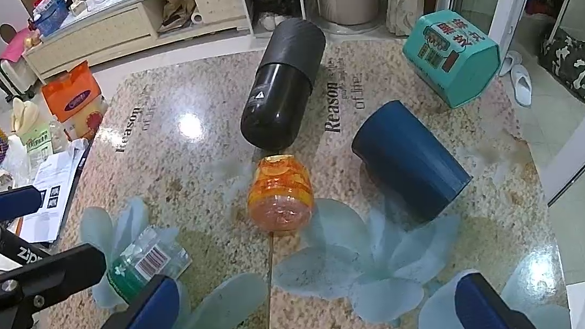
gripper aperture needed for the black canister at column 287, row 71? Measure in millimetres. 67 mm
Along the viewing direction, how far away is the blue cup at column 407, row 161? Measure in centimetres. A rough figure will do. 31 cm
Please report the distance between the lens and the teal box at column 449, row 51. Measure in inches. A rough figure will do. 13 in
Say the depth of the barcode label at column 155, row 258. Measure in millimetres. 282 mm
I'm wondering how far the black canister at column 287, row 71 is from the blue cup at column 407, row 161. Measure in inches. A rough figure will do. 7 in
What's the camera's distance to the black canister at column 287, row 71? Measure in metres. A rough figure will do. 0.37 m
